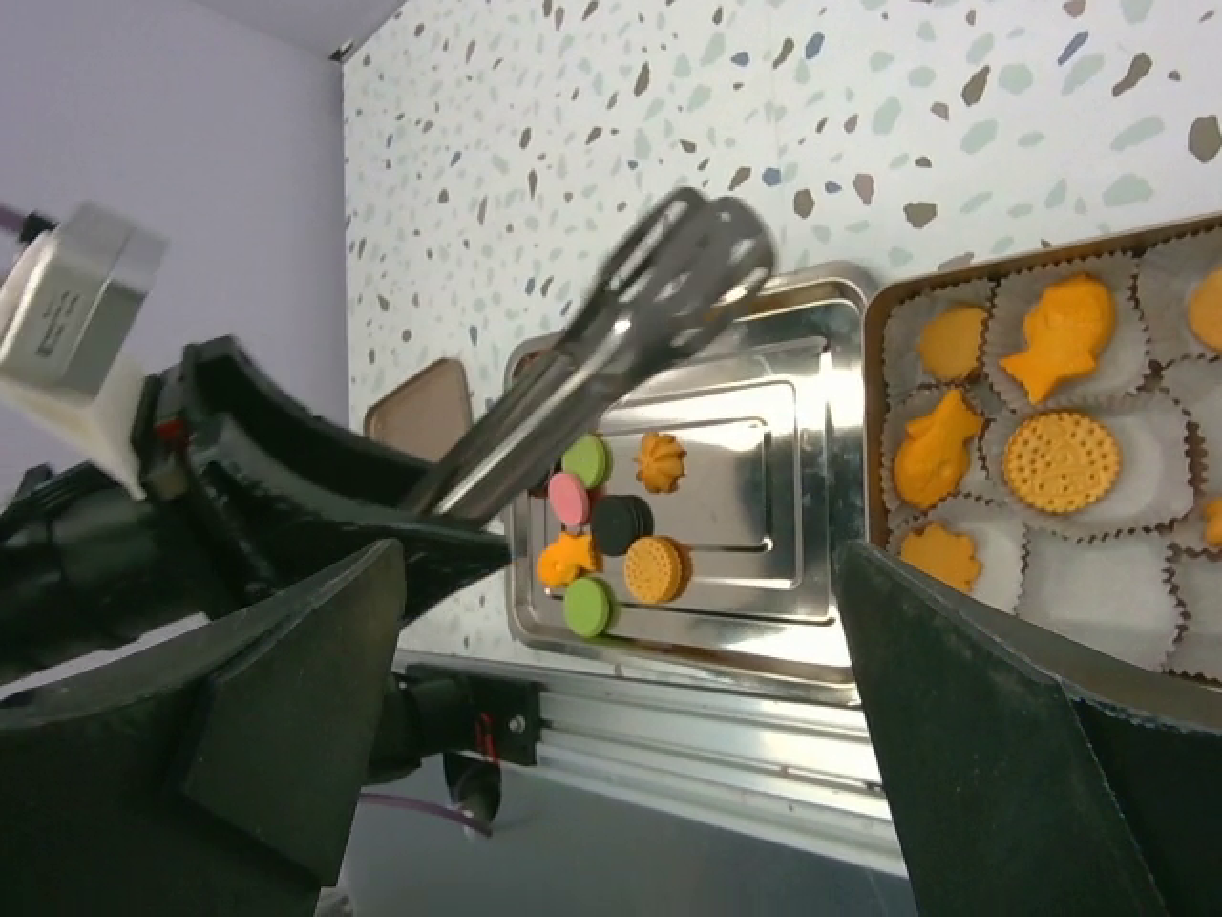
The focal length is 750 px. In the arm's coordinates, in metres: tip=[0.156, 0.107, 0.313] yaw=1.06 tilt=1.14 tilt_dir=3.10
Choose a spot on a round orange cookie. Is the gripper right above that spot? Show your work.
Round orange cookie: at (1062, 457)
Where the gripper would land: (1047, 539)
Error right in the picture ≈ 0.009 m
Error up in the picture ≈ 0.038 m
Picture right, in the arm's axes = (cos(yaw), sin(yaw)) = (cos(1.06), sin(1.06)) = (0.489, 0.872)
Picture up, in the arm's axes = (-sin(yaw), cos(yaw)) = (-0.872, 0.489)
Move = error right × picture right + error up × picture up = 0.009 × (0.489, 0.872) + 0.038 × (-0.872, 0.489) = (-0.029, 0.026) m
New position = tip + move = (0.156, 0.107) + (-0.029, 0.026) = (0.127, 0.133) m
Distance to move = √((-0.029)² + 0.026²) = 0.039 m
Lined up (within 0.02 m)? 0.039 ≥ 0.02, so no
